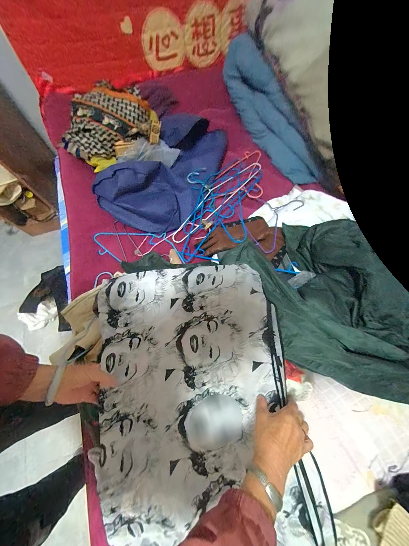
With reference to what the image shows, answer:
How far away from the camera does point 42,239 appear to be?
123.4 cm

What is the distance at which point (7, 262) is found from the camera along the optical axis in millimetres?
1196

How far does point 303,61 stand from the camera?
564 mm

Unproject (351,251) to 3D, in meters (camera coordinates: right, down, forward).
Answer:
(0.334, -0.049, 0.443)

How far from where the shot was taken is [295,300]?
46.4 centimetres

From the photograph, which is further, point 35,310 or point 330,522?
point 35,310

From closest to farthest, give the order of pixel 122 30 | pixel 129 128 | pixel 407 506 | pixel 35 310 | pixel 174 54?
pixel 407 506 → pixel 129 128 → pixel 122 30 → pixel 174 54 → pixel 35 310

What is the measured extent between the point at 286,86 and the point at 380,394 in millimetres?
887

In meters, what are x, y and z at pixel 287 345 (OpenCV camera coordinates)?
(0.174, 0.151, 0.409)

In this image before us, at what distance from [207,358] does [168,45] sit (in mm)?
1300

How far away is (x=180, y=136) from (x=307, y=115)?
0.471 metres

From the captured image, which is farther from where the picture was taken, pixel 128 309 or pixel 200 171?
pixel 200 171

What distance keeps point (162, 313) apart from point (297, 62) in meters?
0.832

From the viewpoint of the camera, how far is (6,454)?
0.841m

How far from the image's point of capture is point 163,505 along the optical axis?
0.390 m

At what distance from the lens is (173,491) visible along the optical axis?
39.9 centimetres

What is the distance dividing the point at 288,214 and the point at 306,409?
1.807 feet

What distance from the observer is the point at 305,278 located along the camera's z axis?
52.6 cm

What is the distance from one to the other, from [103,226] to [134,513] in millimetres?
781

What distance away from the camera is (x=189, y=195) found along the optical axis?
0.752 metres

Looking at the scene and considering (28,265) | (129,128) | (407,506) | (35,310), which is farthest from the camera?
(28,265)

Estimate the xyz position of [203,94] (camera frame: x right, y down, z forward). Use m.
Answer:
(-0.003, -0.907, 0.996)

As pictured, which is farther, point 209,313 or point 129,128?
point 129,128
